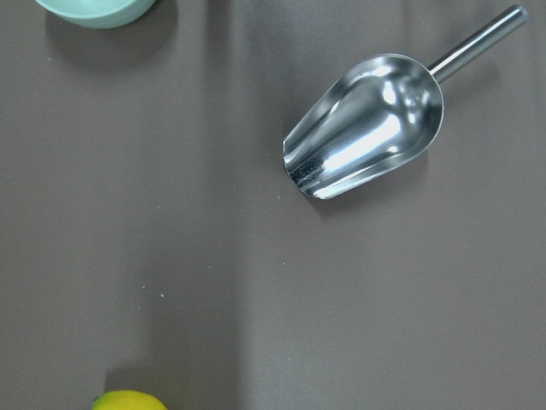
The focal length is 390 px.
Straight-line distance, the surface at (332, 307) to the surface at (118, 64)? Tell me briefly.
roughly 32 cm
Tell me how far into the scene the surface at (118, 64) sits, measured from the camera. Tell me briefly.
Roughly 39 cm from the viewpoint.
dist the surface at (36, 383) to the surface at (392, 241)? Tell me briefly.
About 36 cm apart.
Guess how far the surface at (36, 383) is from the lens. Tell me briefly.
Maybe 37 cm.
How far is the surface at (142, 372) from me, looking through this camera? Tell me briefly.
The depth is 37 cm.
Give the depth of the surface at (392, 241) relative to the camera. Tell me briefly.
Close to 37 cm.
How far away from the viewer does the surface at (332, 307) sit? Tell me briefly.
About 37 cm.
